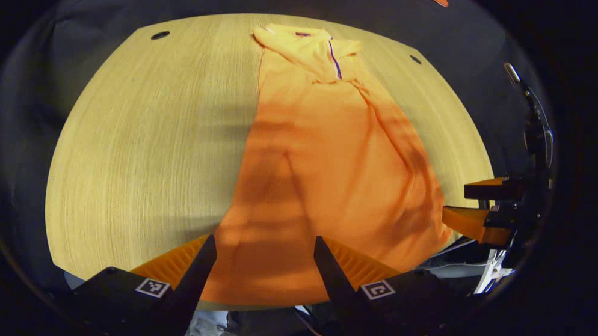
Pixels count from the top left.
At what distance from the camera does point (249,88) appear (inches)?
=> 11.4 in
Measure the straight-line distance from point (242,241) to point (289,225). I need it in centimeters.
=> 5.7 cm
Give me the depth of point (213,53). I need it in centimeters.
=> 32.1 cm
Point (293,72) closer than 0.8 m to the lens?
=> yes
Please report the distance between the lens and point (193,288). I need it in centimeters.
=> 7.3 cm
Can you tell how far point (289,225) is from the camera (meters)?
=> 0.211 m
